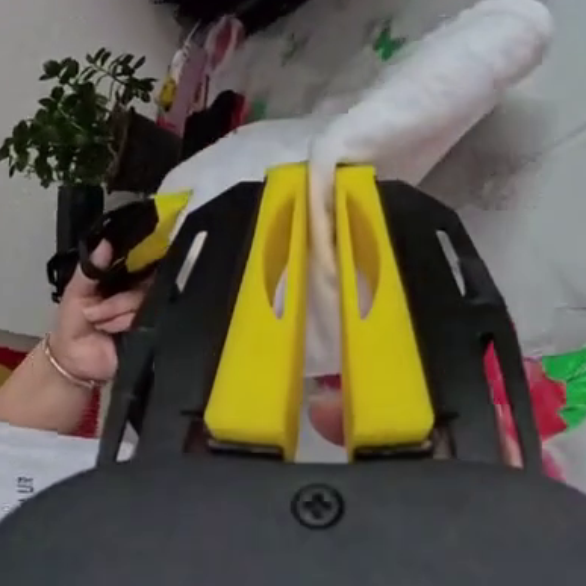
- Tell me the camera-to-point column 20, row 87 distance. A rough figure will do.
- around 109cm
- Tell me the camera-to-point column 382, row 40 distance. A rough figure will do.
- around 34cm
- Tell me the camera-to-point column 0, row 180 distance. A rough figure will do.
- around 118cm
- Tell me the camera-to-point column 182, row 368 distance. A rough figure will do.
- around 7cm
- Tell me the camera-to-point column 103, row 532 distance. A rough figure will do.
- around 5cm
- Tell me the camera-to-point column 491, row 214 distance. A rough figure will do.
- around 23cm
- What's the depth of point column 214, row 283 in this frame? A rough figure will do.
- around 9cm
